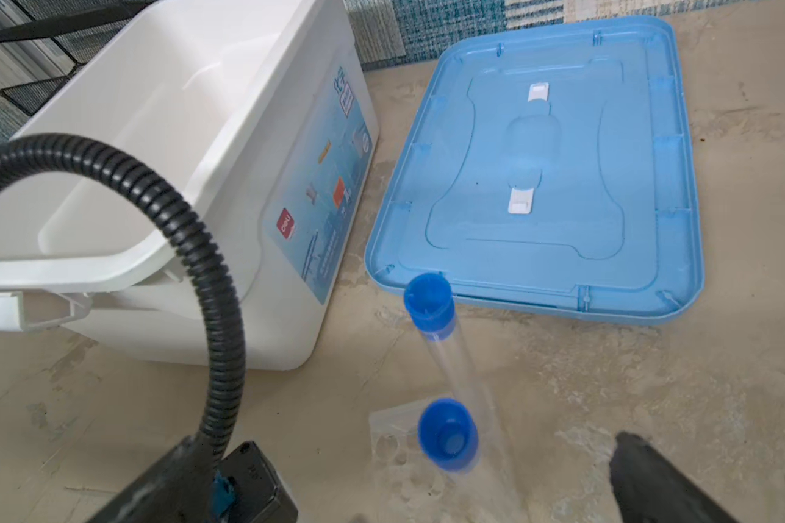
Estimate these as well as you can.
Measured across, the blue lid near column 542, row 202 comes to 25.5 centimeters.
For the white bin versus the blue lid near column 542, row 202, the deeper object is the white bin.
